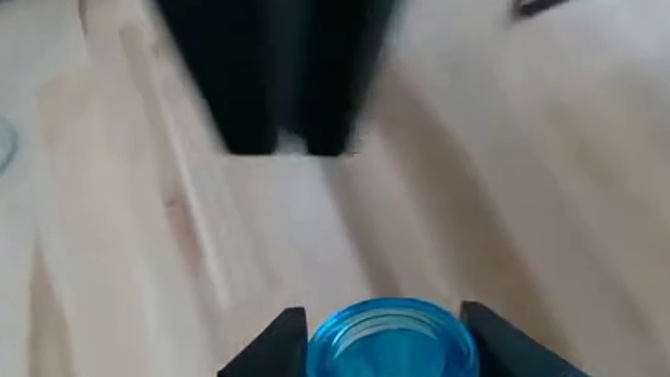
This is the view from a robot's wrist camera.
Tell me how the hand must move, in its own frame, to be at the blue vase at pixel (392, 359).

0.0 in to the right, then 0.0 in down, then 0.4 in back.

